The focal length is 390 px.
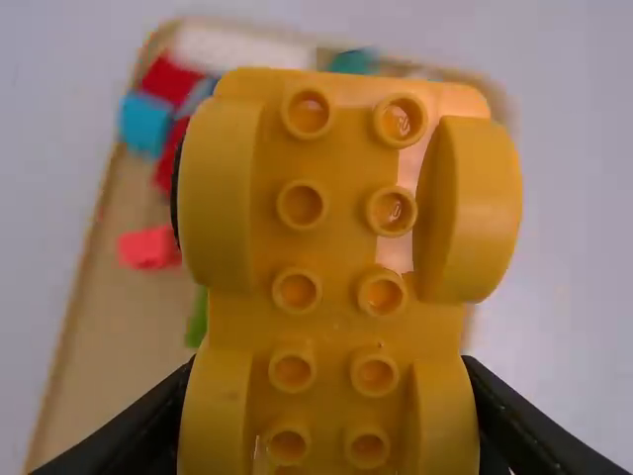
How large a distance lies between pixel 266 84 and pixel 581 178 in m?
0.269

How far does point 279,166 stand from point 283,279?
0.065 ft

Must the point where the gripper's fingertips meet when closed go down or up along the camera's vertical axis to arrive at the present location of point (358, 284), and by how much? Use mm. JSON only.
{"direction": "up", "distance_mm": 26}

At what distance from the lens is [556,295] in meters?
0.258

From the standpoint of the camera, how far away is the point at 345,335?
2.91 inches

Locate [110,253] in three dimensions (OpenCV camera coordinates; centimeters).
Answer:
(-15.1, 0.9, 26.9)

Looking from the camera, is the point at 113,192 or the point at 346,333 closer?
the point at 346,333

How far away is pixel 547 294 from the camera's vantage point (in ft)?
0.846

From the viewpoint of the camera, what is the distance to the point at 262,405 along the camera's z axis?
76mm

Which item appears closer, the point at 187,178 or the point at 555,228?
the point at 187,178

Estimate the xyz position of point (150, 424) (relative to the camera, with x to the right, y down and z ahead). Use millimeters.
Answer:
(-29, 30, 64)

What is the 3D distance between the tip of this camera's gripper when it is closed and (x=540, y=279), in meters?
0.219

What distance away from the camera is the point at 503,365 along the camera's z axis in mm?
255

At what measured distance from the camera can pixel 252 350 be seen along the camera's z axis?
7.4 centimetres

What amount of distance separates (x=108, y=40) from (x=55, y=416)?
0.271m

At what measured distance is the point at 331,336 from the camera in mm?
74

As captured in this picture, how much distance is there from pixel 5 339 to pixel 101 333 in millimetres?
70

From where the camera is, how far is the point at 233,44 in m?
0.261

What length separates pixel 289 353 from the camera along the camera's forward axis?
7.1cm

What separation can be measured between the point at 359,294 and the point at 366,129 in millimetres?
29

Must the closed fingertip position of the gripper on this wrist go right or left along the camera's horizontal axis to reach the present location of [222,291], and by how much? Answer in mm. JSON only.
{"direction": "left", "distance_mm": 20}

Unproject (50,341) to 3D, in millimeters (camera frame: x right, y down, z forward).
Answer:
(-192, 71, 268)

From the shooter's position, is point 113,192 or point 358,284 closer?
point 358,284

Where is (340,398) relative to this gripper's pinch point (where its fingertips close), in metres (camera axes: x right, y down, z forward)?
(0.003, -0.004, -0.019)

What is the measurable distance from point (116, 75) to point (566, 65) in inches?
12.70
